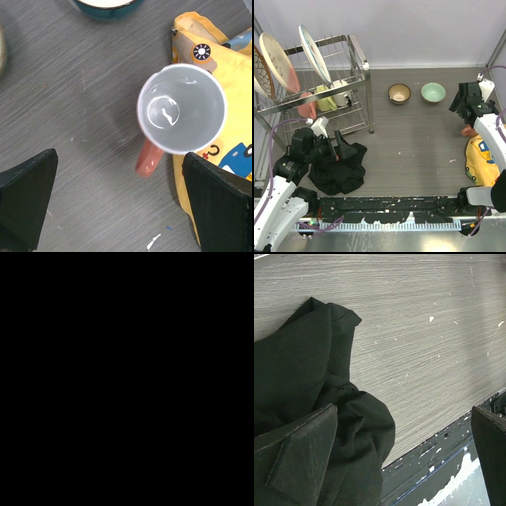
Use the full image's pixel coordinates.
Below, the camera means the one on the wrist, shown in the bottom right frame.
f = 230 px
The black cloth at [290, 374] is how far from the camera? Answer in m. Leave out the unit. 0.197
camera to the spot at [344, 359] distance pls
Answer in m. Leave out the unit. 0.261
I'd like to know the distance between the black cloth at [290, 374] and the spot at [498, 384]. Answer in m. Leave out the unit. 0.460
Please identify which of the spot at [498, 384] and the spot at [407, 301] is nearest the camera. spot at [407, 301]
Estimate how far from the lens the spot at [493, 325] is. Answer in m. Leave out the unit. 0.474
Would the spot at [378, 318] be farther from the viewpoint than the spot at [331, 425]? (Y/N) Y
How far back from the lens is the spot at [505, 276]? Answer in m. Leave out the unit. 0.492
